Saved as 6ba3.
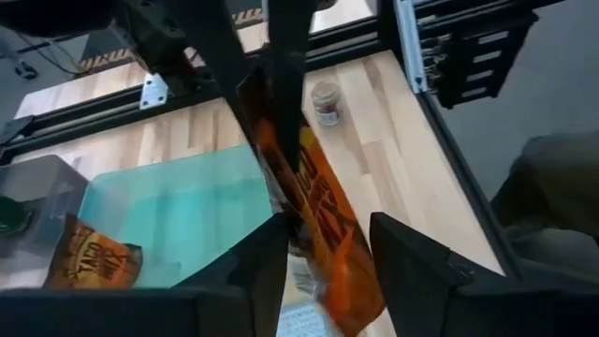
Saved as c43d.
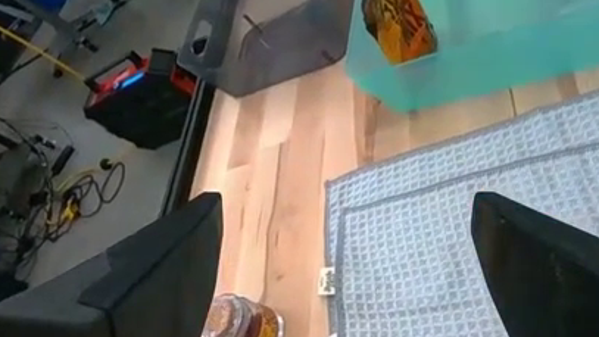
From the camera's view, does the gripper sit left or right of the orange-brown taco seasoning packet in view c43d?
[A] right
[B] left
B
